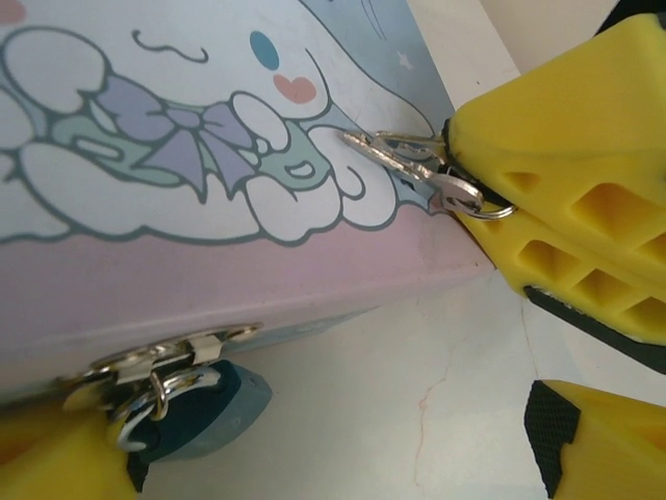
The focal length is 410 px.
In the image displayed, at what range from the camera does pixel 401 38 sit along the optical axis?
0.110 metres

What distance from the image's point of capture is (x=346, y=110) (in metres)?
0.079

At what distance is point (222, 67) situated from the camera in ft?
0.207

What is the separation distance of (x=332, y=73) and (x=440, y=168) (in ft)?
0.094

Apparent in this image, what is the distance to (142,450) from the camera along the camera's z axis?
8.5 centimetres

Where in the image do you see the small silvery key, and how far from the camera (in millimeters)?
[401, 161], 78 millimeters

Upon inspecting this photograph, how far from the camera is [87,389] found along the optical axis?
0.199 feet

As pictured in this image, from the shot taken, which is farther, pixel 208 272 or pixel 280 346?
pixel 280 346

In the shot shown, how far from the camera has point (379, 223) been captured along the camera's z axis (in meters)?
0.071

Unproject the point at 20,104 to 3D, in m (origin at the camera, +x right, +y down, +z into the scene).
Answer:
(-0.033, -0.015, 0.042)

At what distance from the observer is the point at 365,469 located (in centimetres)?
13.9

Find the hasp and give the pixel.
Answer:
(156, 359)

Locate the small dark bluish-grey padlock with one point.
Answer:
(203, 411)

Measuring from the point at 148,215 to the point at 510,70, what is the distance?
518mm

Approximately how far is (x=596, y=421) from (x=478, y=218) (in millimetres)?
41

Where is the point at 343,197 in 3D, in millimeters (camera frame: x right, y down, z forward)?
(2, -8, 68)

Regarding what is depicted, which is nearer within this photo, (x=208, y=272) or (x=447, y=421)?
(x=208, y=272)

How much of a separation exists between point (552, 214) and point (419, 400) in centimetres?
11.8

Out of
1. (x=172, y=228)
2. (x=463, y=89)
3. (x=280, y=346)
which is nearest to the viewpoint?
(x=172, y=228)

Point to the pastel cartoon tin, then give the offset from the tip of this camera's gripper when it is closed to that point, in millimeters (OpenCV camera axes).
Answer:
[208, 156], offset (-18, -47, -39)

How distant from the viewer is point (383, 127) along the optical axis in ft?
0.276
